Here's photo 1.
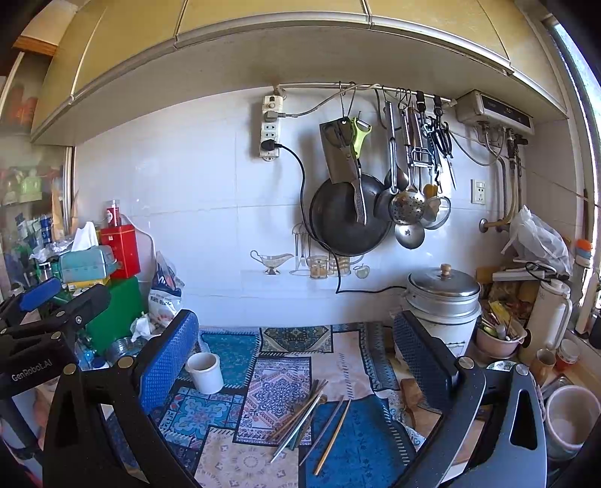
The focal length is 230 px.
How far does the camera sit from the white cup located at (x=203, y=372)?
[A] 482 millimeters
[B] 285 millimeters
A
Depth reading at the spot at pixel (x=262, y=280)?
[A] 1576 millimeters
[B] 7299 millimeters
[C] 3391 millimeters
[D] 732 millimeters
D
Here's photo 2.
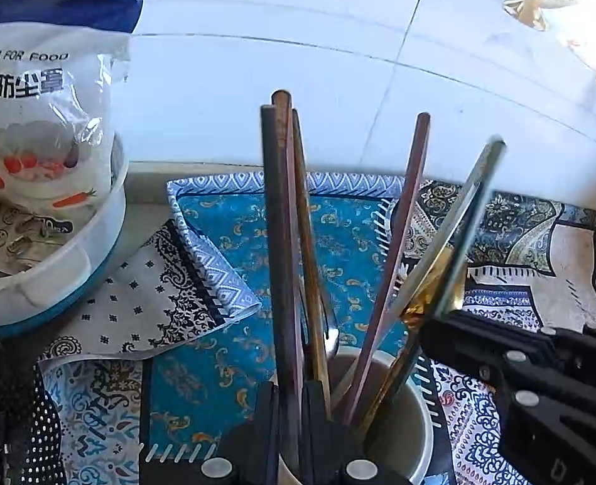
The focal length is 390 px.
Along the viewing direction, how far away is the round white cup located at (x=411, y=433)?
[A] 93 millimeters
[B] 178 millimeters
B
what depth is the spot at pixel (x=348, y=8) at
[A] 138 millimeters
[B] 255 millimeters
B
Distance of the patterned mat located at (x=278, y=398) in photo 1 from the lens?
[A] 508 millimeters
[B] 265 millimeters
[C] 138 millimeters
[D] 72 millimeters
A
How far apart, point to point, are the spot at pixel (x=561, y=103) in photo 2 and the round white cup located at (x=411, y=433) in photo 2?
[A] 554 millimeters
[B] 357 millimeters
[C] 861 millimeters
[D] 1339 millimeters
B
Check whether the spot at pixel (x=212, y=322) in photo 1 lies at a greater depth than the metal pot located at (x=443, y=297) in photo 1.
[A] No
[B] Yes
B
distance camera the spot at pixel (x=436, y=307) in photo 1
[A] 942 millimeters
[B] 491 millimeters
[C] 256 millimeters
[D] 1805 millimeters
B
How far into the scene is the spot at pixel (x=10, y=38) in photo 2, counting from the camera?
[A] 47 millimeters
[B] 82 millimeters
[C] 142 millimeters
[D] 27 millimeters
C
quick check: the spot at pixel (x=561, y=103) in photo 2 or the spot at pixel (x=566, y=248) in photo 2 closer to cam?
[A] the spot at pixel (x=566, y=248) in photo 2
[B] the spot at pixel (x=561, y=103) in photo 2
B
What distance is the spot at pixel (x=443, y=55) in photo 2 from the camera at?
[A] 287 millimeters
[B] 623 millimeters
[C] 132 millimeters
A
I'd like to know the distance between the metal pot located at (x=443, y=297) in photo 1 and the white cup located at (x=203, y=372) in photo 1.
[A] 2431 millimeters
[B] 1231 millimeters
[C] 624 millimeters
C
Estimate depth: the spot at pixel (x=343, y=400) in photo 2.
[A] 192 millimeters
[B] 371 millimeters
A
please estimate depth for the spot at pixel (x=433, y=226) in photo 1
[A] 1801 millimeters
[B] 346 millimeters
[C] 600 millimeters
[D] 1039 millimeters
C
